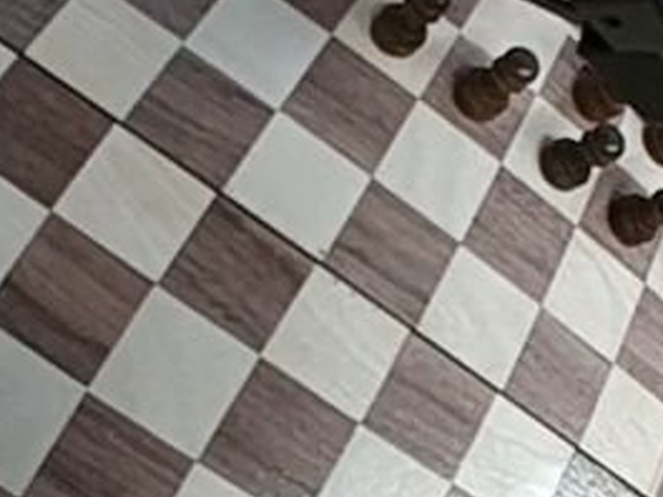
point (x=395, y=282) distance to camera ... 22.1 centimetres.
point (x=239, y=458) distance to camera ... 19.6 centimetres.
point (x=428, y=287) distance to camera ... 22.4 centimetres.
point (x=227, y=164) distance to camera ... 21.2 centimetres.
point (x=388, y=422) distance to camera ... 21.2 centimetres.
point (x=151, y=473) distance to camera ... 18.8 centimetres.
